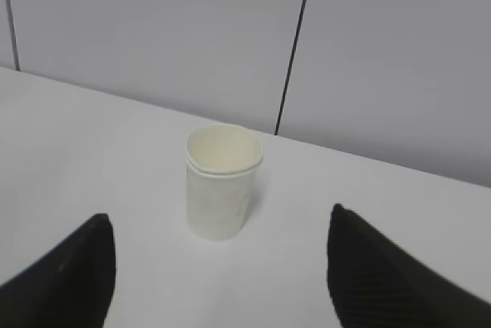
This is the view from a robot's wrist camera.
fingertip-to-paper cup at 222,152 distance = 26.8 cm.
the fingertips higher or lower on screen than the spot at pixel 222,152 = Lower.
